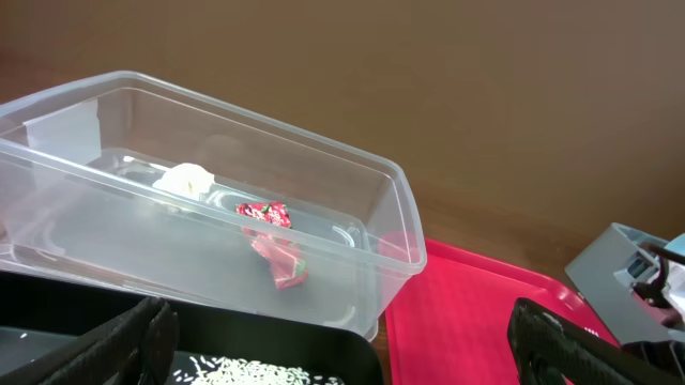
What is the projected distance from the fingertips to the red wrapper at (274, 249) along the approach direction (cm)? Roughly is fine. Return JSON. Answer: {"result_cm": 13}
What is the projected distance from the fingertips to the red tray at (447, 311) along the approach direction (cm)? Roughly is fine. Return JSON. Answer: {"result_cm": 21}
left or right of the jaws: the red wrapper at (274, 249)
Return JSON. Answer: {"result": "left"}
